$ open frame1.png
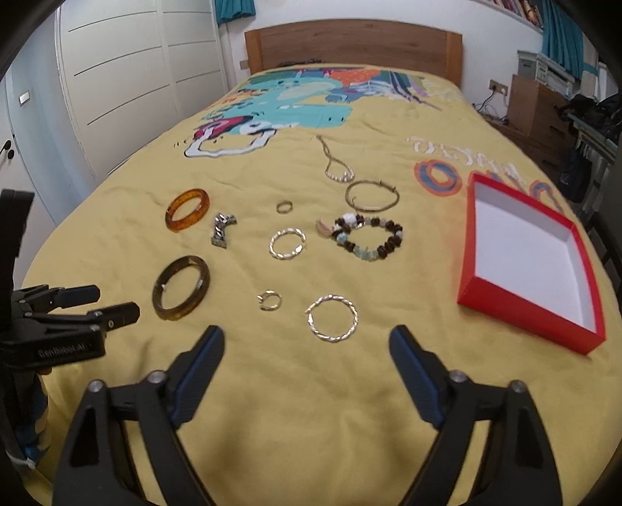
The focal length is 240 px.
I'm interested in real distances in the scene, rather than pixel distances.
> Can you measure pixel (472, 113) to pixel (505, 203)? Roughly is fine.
94 centimeters.
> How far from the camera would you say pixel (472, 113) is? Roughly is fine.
75 centimeters.
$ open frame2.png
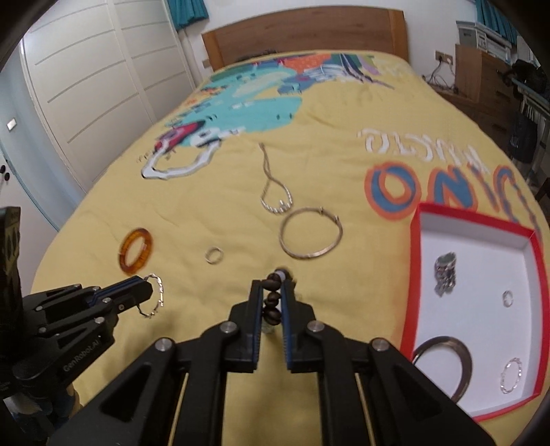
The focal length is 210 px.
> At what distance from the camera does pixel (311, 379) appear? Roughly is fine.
13 centimeters.
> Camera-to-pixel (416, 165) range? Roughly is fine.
26 centimeters.
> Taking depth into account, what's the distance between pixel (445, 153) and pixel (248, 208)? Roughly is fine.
36 centimeters.
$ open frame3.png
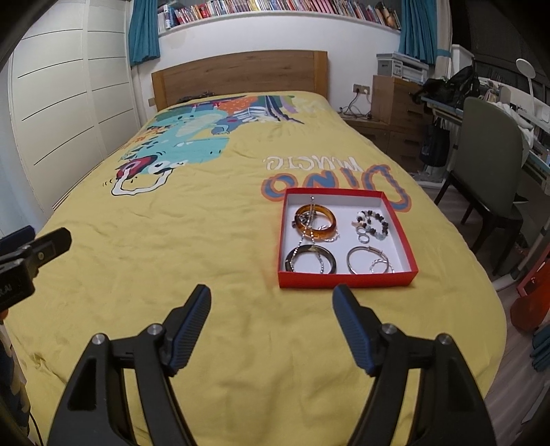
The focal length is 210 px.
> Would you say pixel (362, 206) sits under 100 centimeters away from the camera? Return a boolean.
True
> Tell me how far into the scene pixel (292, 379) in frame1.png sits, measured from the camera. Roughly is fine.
15 centimeters.
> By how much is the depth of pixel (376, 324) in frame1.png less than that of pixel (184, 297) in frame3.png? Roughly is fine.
10 centimeters.
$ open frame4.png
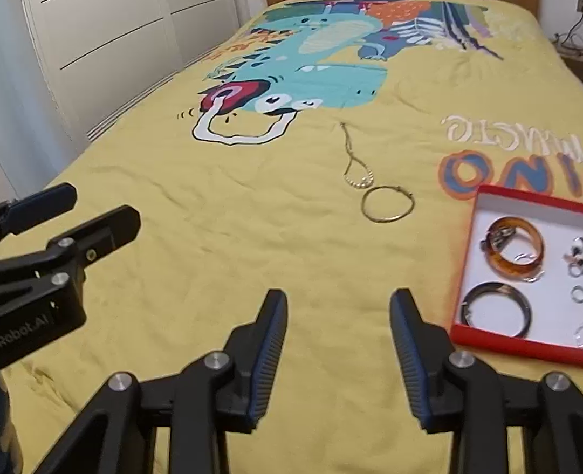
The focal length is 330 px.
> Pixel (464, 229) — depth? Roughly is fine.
36 centimeters.
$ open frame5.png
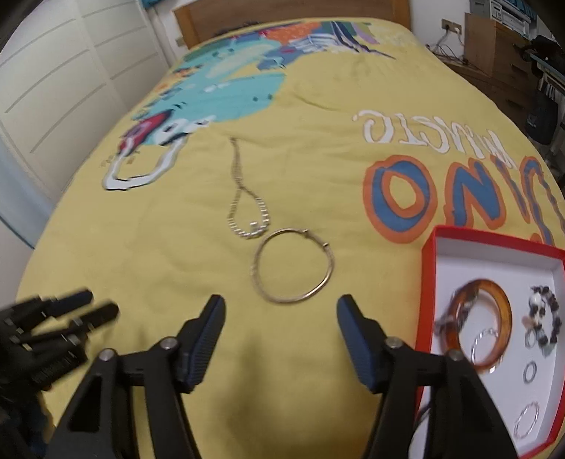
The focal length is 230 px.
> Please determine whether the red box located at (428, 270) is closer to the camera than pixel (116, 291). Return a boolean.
True
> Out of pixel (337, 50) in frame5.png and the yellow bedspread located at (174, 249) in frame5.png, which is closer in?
The yellow bedspread located at (174, 249) in frame5.png.
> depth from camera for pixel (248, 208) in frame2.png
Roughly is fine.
27 centimeters.
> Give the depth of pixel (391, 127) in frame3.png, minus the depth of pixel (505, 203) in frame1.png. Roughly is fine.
112 centimeters.
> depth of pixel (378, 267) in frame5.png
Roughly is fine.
17 centimeters.
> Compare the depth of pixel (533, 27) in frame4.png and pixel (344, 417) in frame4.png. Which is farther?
Pixel (533, 27) in frame4.png.
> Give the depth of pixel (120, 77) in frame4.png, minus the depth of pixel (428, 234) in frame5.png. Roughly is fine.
102 centimeters.
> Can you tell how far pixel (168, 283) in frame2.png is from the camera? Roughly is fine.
22 centimeters.
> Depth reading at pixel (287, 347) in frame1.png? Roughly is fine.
17 centimeters.
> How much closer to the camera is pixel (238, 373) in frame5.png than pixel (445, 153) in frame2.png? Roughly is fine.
12 centimeters.
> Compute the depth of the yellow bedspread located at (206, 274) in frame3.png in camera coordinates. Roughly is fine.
30 centimeters.
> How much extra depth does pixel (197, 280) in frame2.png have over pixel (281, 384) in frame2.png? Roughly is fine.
8 centimeters.
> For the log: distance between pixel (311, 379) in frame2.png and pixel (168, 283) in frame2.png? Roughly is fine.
19 centimeters.
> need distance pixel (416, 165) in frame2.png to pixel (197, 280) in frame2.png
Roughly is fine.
35 centimeters.
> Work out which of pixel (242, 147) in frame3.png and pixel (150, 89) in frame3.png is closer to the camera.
Pixel (242, 147) in frame3.png.
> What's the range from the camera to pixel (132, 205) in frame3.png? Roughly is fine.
46 centimeters.
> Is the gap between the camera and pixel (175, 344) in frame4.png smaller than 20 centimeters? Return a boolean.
False
